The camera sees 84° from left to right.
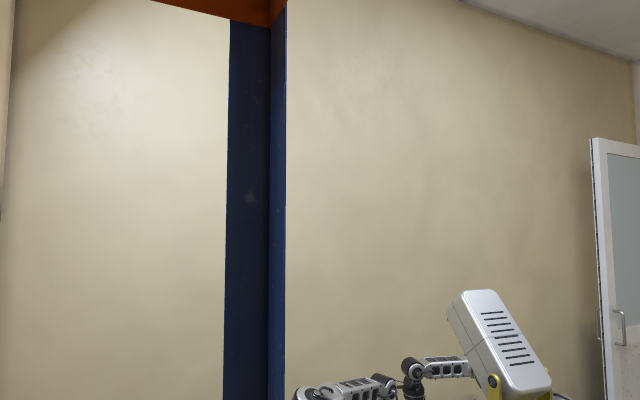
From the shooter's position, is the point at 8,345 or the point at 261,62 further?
the point at 8,345

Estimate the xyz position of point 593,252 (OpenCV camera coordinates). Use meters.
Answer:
(1.603, 0.308, 2.095)

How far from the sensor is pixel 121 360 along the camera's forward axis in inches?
41.80

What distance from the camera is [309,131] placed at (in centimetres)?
137.4

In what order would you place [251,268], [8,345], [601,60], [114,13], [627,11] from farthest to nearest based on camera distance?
[601,60]
[627,11]
[114,13]
[8,345]
[251,268]

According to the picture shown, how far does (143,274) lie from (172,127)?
0.47 m

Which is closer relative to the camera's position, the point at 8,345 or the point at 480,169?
the point at 8,345

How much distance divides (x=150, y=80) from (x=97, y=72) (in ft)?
0.48

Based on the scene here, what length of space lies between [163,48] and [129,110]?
0.24 m

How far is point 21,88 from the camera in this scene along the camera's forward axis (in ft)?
3.30

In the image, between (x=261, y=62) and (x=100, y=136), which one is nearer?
(x=261, y=62)

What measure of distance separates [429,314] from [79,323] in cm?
129.0

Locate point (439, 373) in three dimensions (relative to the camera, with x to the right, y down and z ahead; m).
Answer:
(0.385, 0.560, 1.153)

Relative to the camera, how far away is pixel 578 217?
6.751 ft

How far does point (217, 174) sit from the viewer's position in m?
1.22

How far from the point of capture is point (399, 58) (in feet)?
5.20

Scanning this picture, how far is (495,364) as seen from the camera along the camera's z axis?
800 mm

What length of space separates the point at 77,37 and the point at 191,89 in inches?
13.49

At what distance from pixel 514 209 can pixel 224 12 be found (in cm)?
188.9

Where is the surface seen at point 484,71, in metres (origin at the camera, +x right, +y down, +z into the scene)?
(0.833, -0.651, 1.811)

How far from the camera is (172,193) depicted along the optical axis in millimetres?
1153

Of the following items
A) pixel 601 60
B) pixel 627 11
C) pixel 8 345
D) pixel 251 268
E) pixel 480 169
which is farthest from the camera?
pixel 601 60

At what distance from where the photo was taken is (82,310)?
3.379 feet
